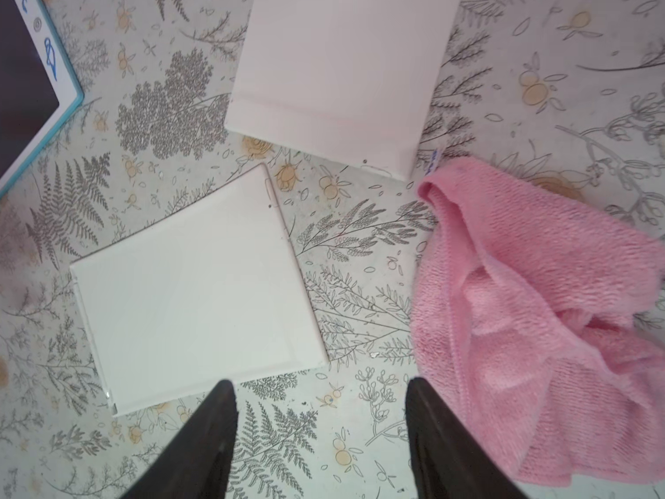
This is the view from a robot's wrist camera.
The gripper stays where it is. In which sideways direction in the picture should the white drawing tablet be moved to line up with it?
right
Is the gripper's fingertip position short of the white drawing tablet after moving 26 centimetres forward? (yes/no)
no
